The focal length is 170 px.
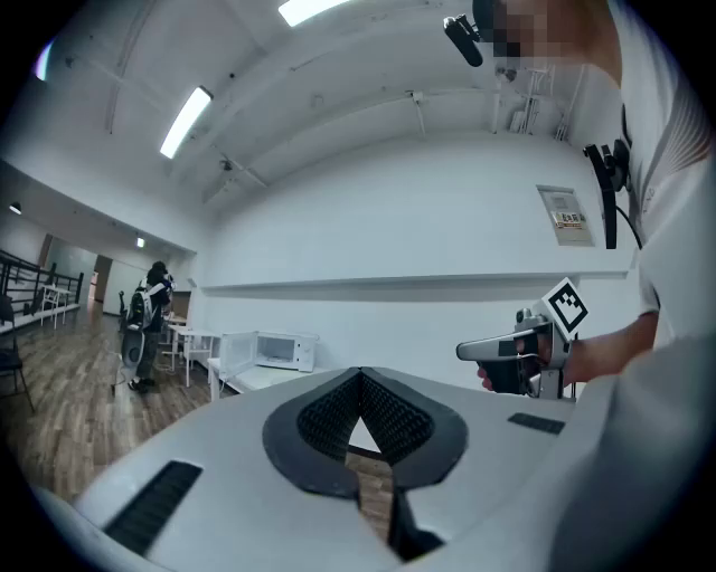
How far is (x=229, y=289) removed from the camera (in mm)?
2249

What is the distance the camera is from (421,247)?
116.1cm

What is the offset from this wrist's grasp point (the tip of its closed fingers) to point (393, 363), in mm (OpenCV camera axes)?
(245, 525, 1067)

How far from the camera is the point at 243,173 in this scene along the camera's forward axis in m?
1.990

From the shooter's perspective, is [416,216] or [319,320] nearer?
[416,216]

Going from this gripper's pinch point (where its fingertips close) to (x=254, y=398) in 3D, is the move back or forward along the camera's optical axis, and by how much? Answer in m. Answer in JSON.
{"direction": "back", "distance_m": 0.044}

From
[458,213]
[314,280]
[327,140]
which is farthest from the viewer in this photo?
[327,140]

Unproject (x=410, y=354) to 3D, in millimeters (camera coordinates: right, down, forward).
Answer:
(369, 499, 1148)

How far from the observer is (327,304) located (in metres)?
1.512

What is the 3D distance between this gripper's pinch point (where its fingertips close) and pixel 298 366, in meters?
1.192

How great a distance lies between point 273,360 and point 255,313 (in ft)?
3.246

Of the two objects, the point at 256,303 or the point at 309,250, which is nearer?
the point at 309,250

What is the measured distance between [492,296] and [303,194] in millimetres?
2135

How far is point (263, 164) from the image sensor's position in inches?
75.32

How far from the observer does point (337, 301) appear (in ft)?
4.843

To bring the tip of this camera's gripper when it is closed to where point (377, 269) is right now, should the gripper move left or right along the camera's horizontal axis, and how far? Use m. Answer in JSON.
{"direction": "right", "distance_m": 0.128}

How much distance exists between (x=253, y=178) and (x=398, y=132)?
2090 mm

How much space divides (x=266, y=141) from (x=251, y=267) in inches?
68.29

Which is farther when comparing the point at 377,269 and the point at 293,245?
the point at 293,245

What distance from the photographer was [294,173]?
2052mm

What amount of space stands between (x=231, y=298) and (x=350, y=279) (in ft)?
6.823

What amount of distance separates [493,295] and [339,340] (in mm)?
1244

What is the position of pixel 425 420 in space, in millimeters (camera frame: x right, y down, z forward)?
(27, 55, 56)

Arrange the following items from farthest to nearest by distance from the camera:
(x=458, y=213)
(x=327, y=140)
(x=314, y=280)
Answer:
1. (x=327, y=140)
2. (x=314, y=280)
3. (x=458, y=213)

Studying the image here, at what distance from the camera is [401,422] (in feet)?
0.221

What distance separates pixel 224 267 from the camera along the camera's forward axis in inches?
86.89

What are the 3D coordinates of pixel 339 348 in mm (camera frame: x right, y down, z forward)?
(-165, 524, 1370)
